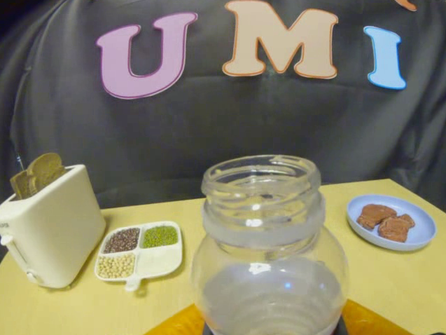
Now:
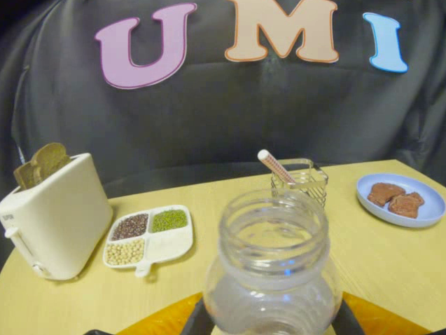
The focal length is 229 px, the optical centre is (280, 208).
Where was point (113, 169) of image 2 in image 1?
[107, 179]
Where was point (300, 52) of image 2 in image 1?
[298, 67]
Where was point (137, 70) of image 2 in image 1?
[136, 80]
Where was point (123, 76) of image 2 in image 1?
[122, 85]
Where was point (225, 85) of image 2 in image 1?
[222, 99]
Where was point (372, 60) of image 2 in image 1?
[371, 76]
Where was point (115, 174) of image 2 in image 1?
[110, 184]
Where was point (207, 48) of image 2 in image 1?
[206, 60]
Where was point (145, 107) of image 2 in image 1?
[142, 119]
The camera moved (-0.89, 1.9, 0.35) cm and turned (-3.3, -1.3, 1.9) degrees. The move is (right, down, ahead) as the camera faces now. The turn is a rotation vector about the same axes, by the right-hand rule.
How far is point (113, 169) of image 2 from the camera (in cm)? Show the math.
Match in image 1: (107, 179)
Lens distortion: too large to triangulate
Estimated depth ~ 55.5 cm
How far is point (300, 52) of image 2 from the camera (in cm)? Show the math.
Match in image 1: (298, 67)
Lens distortion: too large to triangulate
Estimated depth ~ 49.9 cm
